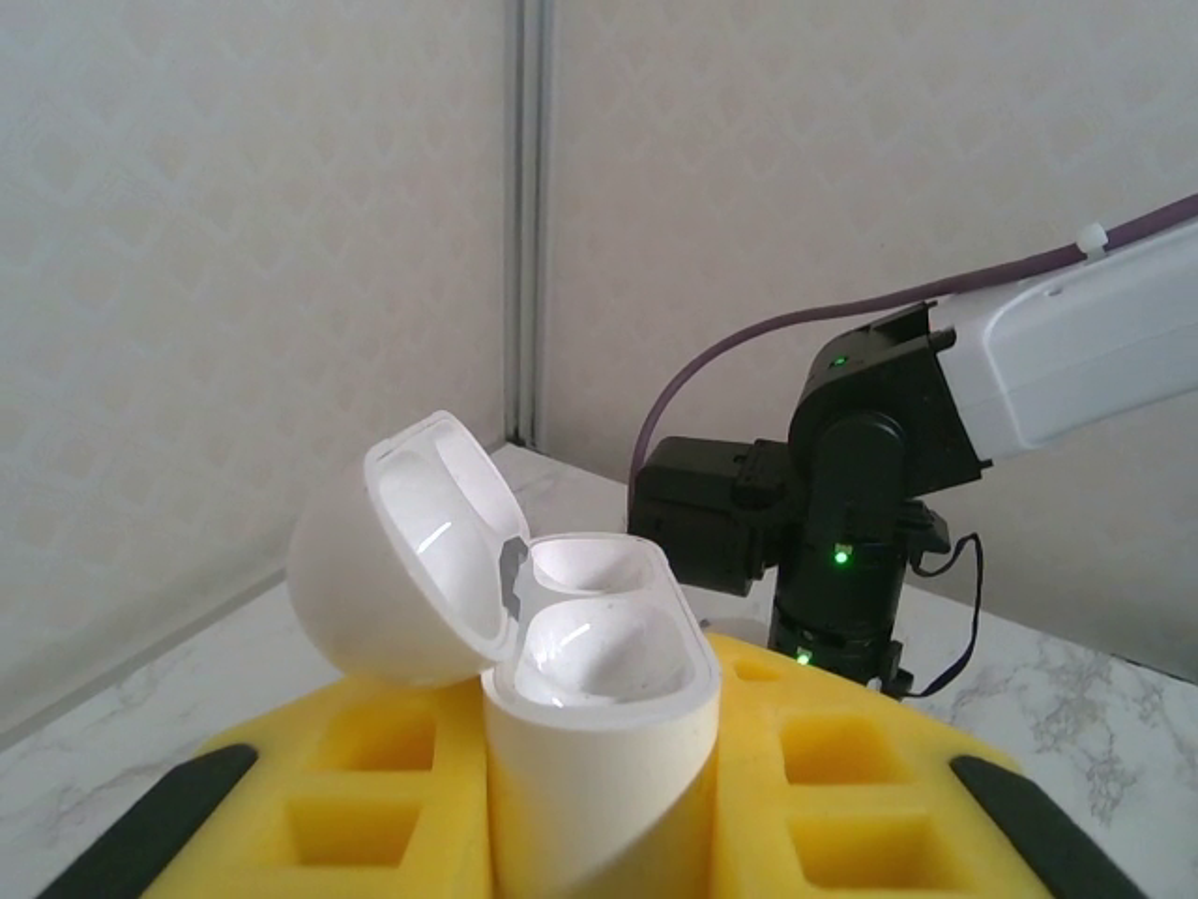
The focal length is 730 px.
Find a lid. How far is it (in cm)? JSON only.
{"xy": [405, 553], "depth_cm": 5.4}
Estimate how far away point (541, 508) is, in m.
0.734
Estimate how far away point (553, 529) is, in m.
0.704
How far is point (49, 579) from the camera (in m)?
0.472
